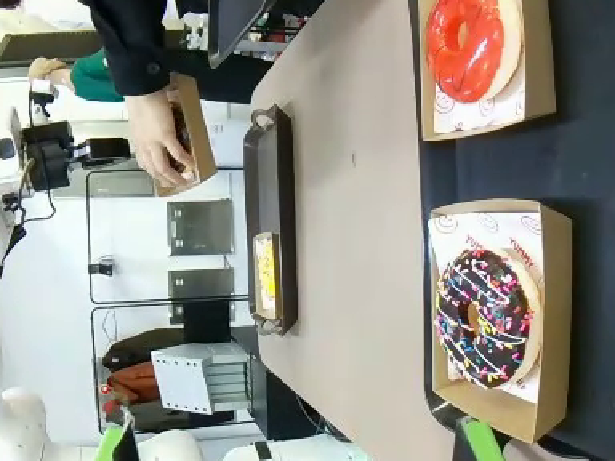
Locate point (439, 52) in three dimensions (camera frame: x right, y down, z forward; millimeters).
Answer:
(98, -134, 413)

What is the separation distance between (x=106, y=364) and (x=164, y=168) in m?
3.904

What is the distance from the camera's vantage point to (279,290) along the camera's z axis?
930mm

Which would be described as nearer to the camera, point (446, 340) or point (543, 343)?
point (543, 343)

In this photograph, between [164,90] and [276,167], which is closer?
[164,90]

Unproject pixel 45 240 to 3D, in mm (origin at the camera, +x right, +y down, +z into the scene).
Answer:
(-2023, 57, 4191)

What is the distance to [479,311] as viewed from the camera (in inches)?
14.46

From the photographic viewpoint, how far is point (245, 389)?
6.995 feet

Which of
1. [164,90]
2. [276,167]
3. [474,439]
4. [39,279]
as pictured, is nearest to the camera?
[474,439]

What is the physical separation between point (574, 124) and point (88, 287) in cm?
438.3

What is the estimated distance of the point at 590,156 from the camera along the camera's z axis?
0.317m

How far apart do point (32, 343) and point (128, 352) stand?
78.6 centimetres

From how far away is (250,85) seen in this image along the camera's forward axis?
2971 mm

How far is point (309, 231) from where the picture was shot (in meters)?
0.868

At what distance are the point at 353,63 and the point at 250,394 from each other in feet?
5.368

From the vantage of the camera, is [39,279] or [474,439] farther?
[39,279]

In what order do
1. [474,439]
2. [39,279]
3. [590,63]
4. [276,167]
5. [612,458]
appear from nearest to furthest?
1. [474,439]
2. [612,458]
3. [590,63]
4. [276,167]
5. [39,279]

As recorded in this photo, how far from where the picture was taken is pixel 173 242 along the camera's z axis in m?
4.450

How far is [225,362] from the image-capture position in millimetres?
2117

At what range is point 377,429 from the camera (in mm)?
640

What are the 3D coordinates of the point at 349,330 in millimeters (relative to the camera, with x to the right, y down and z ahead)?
(54, 125, 721)

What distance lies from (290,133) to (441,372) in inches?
23.16

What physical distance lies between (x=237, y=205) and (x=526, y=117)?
432.0 centimetres
